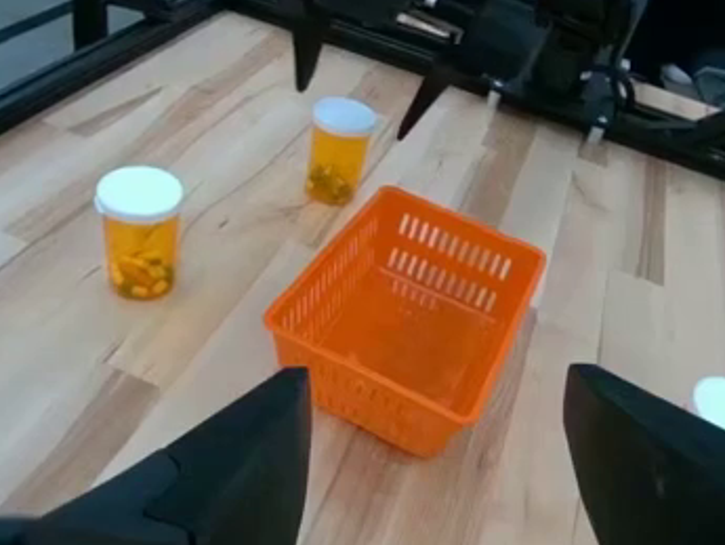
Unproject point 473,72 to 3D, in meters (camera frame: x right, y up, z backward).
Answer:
(0.067, 0.120, -0.408)

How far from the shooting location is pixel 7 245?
415mm

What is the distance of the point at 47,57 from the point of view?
2.217 metres

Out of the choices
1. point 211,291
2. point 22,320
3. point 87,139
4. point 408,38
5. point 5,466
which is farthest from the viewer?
point 408,38

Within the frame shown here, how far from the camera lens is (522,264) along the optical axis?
41.3 cm

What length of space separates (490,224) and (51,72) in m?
0.368

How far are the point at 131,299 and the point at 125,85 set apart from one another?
0.260 m

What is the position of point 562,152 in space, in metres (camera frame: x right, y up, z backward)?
(0.191, 0.114, -0.645)

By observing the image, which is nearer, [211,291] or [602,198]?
[211,291]

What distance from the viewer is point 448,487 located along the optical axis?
34.4cm

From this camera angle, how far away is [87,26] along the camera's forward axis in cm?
65.8

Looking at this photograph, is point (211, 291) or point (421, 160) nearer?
point (211, 291)

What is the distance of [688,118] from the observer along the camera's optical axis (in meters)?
0.717

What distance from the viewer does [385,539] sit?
1.037 feet

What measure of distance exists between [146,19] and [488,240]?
427mm

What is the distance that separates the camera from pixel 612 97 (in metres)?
0.686

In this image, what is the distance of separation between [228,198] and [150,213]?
0.437 ft

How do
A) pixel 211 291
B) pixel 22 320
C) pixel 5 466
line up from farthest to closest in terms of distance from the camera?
1. pixel 211 291
2. pixel 22 320
3. pixel 5 466

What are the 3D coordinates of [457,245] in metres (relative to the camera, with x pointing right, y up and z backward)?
(0.060, 0.017, -0.432)

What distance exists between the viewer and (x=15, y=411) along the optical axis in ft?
1.086

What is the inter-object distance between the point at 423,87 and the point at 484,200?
147mm

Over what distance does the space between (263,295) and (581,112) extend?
0.413m

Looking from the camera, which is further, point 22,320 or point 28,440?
point 22,320
